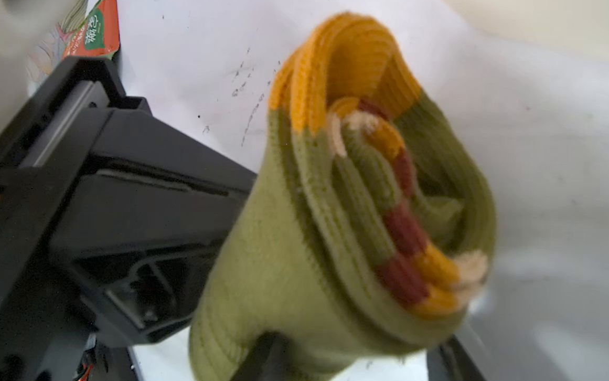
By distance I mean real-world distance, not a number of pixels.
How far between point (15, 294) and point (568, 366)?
13.0 cm

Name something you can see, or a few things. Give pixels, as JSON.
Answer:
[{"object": "rolled socks", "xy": [352, 224]}]

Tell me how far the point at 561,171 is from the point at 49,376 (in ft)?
0.470

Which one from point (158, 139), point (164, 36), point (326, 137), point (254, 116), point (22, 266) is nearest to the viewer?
point (326, 137)

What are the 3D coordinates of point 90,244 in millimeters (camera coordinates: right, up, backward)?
(-49, -11, -93)

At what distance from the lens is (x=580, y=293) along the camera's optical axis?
3.34 inches

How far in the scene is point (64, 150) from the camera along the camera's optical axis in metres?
0.106

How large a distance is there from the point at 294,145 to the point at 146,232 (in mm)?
53

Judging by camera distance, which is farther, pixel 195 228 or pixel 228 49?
pixel 228 49

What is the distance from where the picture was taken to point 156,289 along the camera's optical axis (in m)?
0.125

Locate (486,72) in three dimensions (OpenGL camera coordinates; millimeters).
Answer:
(56, 34, -98)

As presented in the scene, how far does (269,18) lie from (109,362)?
0.269 metres

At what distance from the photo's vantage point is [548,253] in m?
0.090

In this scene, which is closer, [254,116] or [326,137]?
[326,137]

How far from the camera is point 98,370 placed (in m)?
0.320

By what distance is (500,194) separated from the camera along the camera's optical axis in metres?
0.098

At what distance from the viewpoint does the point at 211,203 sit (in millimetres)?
107

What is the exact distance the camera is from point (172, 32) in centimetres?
26.2
